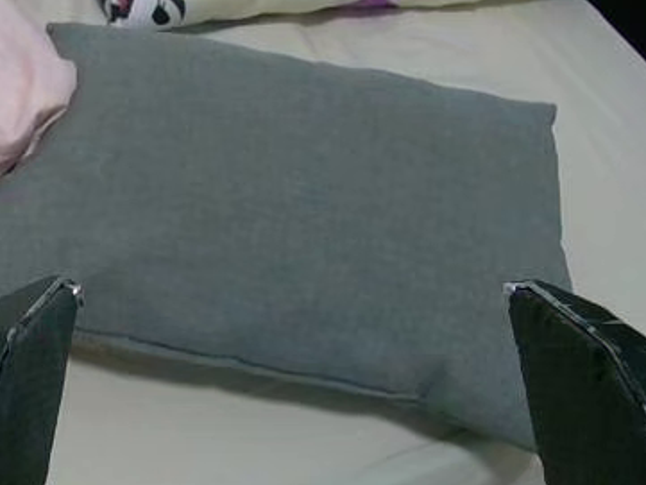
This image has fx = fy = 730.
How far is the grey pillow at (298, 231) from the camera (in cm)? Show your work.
Actual size ≈ 36.0 cm
Edges: (0, 182), (565, 275)
Size in pixels = √((565 − 0)² + (275 − 182)²) = 573 px
Distance from the camera = focal length × actual size ÷ size in pixels = 730 × 36.0 ÷ 573 = 45.9 cm
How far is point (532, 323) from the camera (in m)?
0.105
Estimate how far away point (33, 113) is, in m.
0.449
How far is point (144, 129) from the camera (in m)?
0.450
